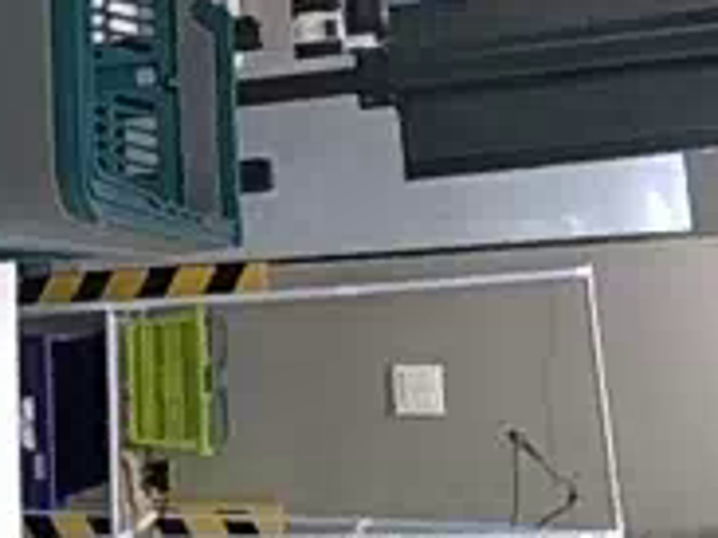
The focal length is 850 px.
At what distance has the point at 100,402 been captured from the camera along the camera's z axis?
6.889 feet

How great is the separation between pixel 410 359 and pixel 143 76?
175.3 cm

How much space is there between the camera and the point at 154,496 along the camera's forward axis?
2138mm

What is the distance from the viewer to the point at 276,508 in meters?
2.28

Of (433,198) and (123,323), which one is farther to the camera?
(433,198)

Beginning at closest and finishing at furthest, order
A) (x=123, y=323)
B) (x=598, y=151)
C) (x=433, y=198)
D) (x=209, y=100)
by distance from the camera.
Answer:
(x=209, y=100) → (x=598, y=151) → (x=123, y=323) → (x=433, y=198)

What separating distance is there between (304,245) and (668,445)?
3.349 feet

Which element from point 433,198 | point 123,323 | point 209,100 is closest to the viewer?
point 209,100

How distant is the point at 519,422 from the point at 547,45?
1077 mm

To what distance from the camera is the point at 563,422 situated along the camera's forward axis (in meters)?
2.26

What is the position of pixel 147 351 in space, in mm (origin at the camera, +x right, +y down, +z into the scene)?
(-512, 199, 2022)

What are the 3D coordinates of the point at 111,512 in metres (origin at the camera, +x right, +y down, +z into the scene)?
(-0.612, 0.600, 2.085)

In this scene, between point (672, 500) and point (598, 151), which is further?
point (672, 500)

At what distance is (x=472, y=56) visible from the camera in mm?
1529

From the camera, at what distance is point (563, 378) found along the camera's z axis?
2269mm

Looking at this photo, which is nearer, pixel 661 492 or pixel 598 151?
pixel 598 151

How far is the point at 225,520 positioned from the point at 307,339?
0.51 meters

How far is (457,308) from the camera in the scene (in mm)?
2298

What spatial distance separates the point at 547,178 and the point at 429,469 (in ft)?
2.66

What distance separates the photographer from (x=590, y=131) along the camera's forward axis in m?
1.63

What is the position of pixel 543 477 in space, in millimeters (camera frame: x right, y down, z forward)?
(444, 512, 2263)

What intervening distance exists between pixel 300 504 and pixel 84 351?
27.90 inches

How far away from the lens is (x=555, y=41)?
1.53 metres
